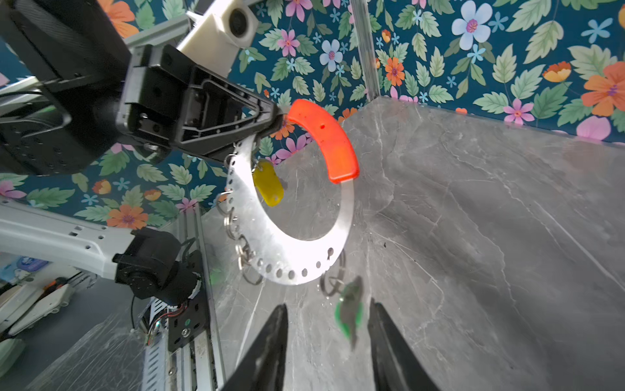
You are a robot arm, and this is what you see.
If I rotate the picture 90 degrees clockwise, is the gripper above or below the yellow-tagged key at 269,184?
below
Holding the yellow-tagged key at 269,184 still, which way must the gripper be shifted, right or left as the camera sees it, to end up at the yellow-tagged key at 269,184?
left
